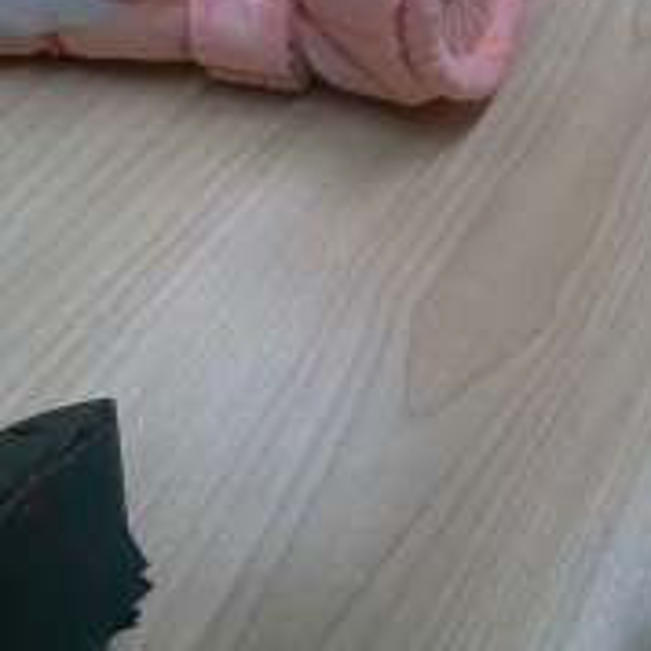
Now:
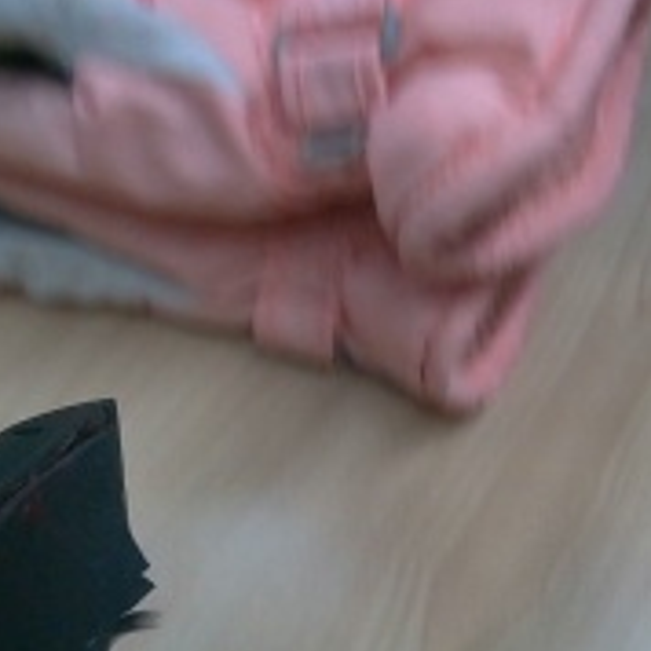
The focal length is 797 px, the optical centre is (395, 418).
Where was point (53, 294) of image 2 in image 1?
out of view
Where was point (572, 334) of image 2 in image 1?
[562, 65]
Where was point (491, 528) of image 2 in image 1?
[483, 253]
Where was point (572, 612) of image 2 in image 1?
[588, 331]
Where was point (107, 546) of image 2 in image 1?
on the gripper
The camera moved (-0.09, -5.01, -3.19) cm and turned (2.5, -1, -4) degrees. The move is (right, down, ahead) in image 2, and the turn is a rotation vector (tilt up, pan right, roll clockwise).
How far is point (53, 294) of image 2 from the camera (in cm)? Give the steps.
Match in image 1: out of view, so can't triangulate
Depth ≈ 21.8 cm
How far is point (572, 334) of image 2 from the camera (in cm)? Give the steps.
Match in image 1: (562, 65)
Lens distortion: small
Without the rotation = (562, 65) rotated by (-2.5, 1, 4) degrees = (596, 117)
Parallax in y = 117 − 334 = -217 px
Pixels from centre = 117 − 418 = -301 px
Depth = (focal length × move down − pixels from centre × move ahead) / parallax = (797 × (-5.01) − (-301) × (-3.19)) / (-217) = (-3992.97 − 960.19) / (-217) = -4953.16 / (-217) = 22.8 cm
